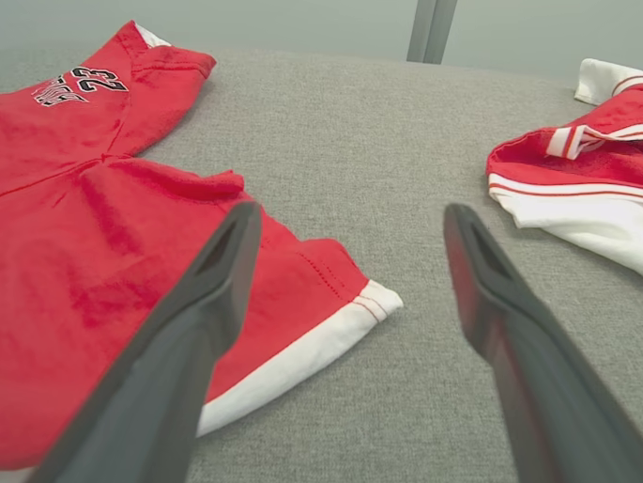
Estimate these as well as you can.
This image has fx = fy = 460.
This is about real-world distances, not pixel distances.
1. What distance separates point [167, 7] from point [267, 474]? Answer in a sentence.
Measured in 3D, the distance from point [167, 7] to point [267, 474] is 76.5cm.
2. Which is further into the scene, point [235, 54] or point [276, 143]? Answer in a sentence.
Of point [235, 54] and point [276, 143], the one farther from the camera is point [235, 54].
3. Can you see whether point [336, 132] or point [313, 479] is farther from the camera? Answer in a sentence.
Out of point [336, 132] and point [313, 479], the one further from the camera is point [336, 132].
